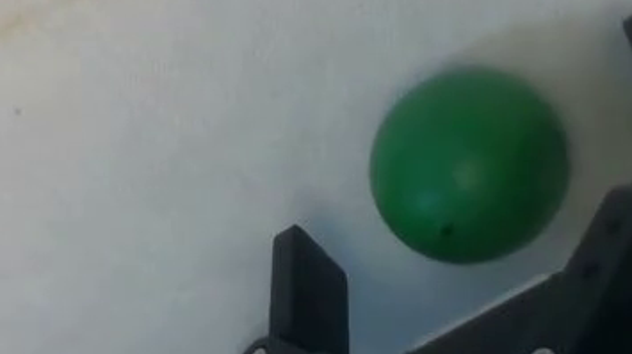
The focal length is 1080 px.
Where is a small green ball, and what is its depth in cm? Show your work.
Position in the image: (470, 171)
Opposite edges: (399, 237), (540, 96)
Size in the image = sqrt((540 - 399)^2 + (237 - 96)^2) = 199 px
Physical size: about 4.2 cm
Depth = focal length * physical size / size in the image = 1080 * 4.2 / 199 = 22.8 cm
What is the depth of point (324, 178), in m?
0.27
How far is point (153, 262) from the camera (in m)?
0.30
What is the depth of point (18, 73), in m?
0.27
